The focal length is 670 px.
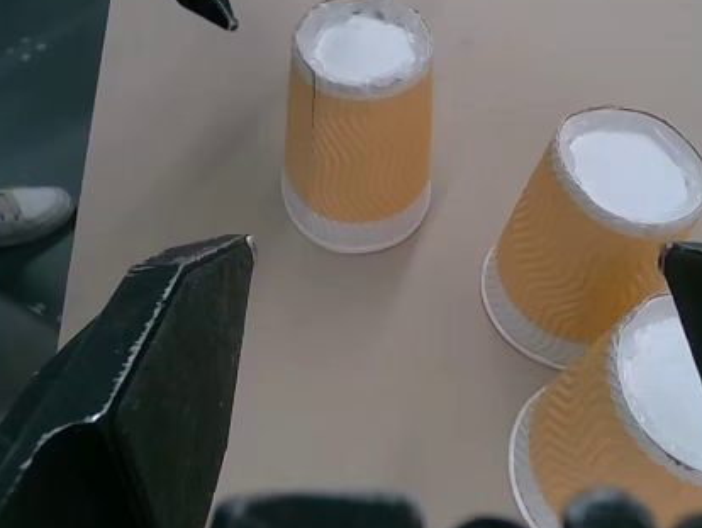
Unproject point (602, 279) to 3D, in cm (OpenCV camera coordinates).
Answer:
(8.9, 0.5, 22.9)

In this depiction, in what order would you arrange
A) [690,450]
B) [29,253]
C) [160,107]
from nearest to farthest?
[690,450] < [160,107] < [29,253]

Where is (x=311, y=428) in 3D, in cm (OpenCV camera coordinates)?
(-1.4, 6.1, 25.6)

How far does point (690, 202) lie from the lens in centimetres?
21.3

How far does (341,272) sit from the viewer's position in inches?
11.62

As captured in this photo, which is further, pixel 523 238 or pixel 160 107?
pixel 160 107

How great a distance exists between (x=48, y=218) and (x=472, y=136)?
936 mm

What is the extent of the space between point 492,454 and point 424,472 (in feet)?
0.09

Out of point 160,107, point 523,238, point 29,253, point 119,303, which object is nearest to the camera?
point 119,303

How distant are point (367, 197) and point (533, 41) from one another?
0.19 metres

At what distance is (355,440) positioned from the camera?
9.99 inches

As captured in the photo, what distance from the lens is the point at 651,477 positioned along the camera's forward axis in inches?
6.91

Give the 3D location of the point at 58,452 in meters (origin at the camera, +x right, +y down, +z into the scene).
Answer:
(-0.024, 0.016, 0.059)

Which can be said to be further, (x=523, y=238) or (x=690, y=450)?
(x=523, y=238)

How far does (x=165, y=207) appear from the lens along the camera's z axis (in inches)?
12.14

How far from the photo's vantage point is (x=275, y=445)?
0.825 ft

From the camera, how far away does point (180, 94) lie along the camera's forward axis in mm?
349

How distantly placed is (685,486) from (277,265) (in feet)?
0.60

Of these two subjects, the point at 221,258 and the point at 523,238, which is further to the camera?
the point at 523,238

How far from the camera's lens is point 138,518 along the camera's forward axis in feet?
0.22

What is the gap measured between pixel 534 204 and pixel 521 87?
0.521 feet

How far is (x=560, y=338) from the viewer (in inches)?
10.25
